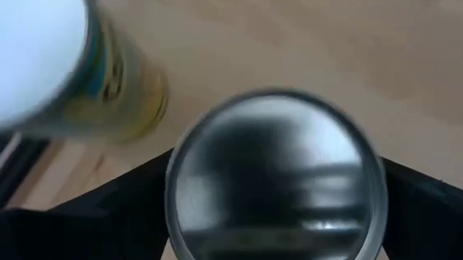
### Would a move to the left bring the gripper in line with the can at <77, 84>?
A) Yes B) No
A

